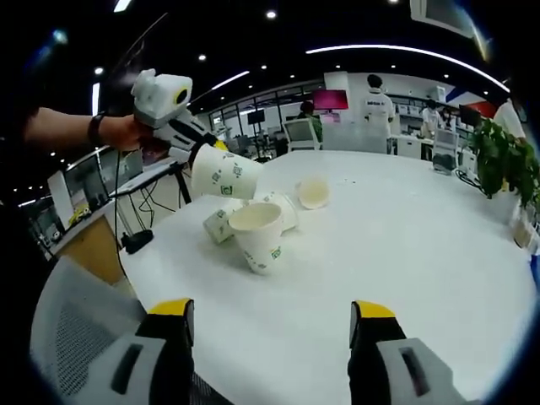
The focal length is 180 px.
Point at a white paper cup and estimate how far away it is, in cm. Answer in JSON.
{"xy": [222, 173], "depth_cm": 20.9}
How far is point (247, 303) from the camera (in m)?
0.221
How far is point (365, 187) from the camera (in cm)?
49.0
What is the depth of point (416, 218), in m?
0.306
